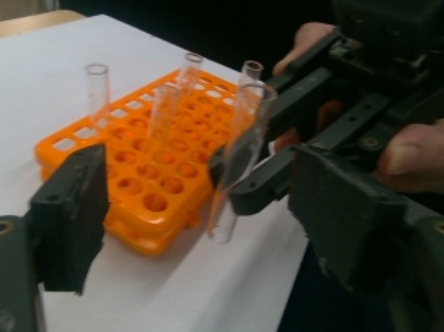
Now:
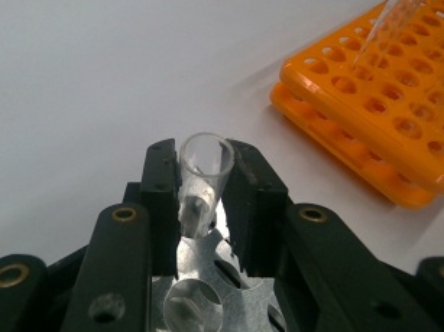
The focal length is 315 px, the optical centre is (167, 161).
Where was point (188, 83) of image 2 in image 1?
out of view
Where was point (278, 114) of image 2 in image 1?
hidden
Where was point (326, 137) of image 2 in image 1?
hidden
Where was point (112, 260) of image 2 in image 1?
on the gripper
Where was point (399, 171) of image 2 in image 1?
[125, 223]
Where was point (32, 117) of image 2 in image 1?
out of view
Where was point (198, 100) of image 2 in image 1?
out of view
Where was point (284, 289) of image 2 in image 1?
on the gripper
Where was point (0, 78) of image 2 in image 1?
out of view
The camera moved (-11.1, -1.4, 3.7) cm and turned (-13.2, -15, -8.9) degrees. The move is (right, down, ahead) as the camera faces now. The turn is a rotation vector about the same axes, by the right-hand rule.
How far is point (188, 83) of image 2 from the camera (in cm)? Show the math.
Same point in image 1: out of view, so can't triangulate
Estimated depth: about 26.4 cm
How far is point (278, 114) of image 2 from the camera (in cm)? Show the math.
Same point in image 1: hidden, so can't triangulate
Estimated depth: about 25.2 cm
